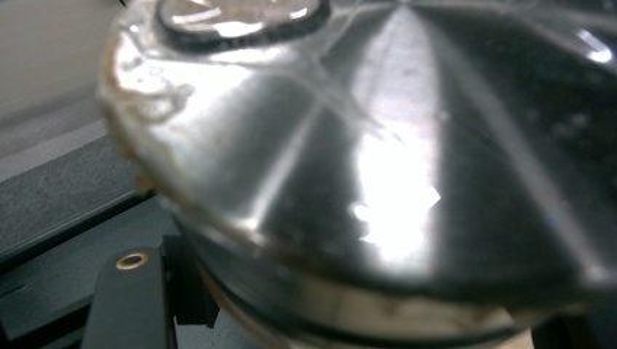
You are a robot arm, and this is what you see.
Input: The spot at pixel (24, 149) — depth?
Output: 49.6 inches
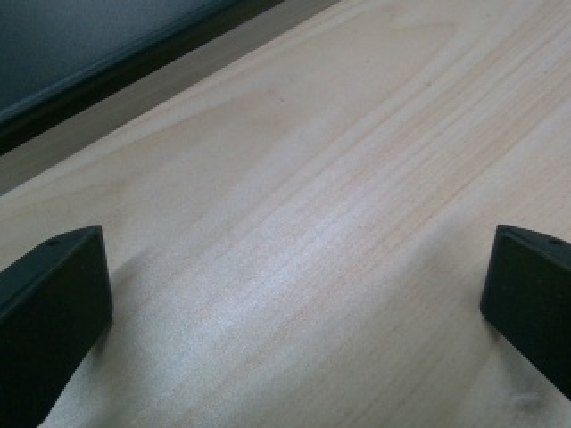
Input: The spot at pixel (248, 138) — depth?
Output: 5.5 inches
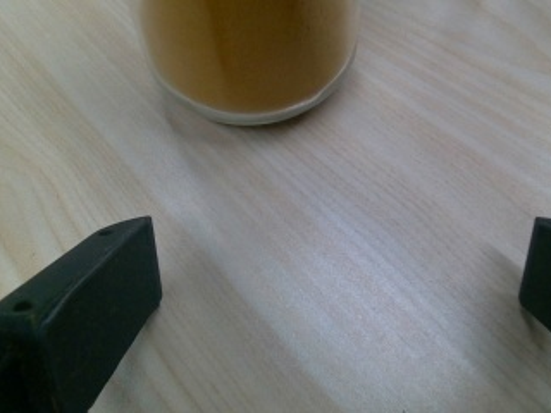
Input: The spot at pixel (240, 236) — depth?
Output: 4.9 inches
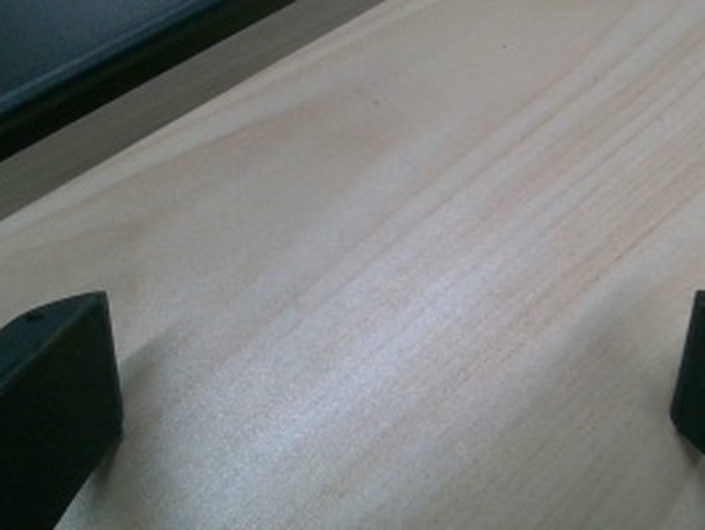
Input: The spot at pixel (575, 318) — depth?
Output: 4.8 inches
